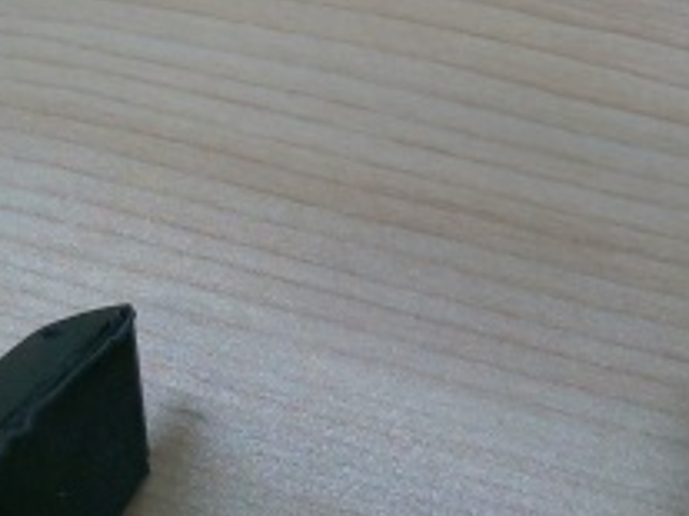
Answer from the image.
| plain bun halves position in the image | can't see any plain bun halves |
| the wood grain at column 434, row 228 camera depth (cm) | 12 |
